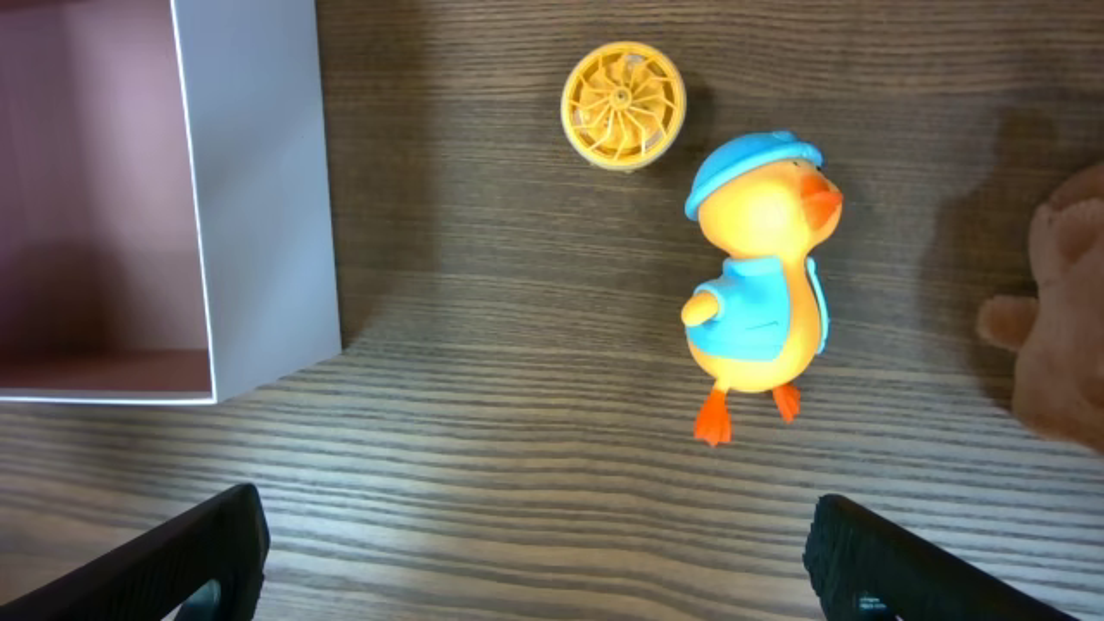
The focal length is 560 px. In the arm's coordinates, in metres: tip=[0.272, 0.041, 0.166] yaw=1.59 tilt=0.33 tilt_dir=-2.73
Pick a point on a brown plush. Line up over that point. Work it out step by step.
Brown plush: pixel (1047, 328)
Where the gripper would land: (597, 334)
Error right in the picture: about 0.173 m
Error up in the picture: about 0.013 m
Picture right, in the arm's axes = (cos(yaw), sin(yaw)) = (cos(1.59), sin(1.59)) = (-0.019, 1.000)
Picture up, in the arm's axes = (-sin(yaw), cos(yaw)) = (-1.000, -0.019)
Move = error right * picture right + error up * picture up = 0.173 * (-0.019, 1.000) + 0.013 * (-1.000, -0.019) = (-0.016, 0.173) m
New position = tip + move = (0.272, 0.041) + (-0.016, 0.173) = (0.256, 0.214) m
Distance to move = sqrt((-0.016)^2 + 0.173^2) = 0.174 m
Lined up before moving (within 0.02 m)? 0.174 >= 0.02, so no
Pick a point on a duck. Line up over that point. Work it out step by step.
Duck: pixel (765, 204)
Where the gripper would land: (597, 334)
Error right in the picture: about 0.063 m
Error up in the picture: about 0.059 m
Picture right, in the arm's axes = (cos(yaw), sin(yaw)) = (cos(1.59), sin(1.59)) = (-0.019, 1.000)
Picture up, in the arm's axes = (-sin(yaw), cos(yaw)) = (-1.000, -0.019)
Move = error right * picture right + error up * picture up = 0.063 * (-0.019, 1.000) + 0.059 * (-1.000, -0.019) = (-0.060, 0.062) m
New position = tip + move = (0.272, 0.041) + (-0.060, 0.062) = (0.212, 0.103) m
Distance to move = sqrt((-0.060)^2 + 0.062^2) = 0.086 m
Lined up before moving (within 0.02 m)? 0.086 >= 0.02, so no
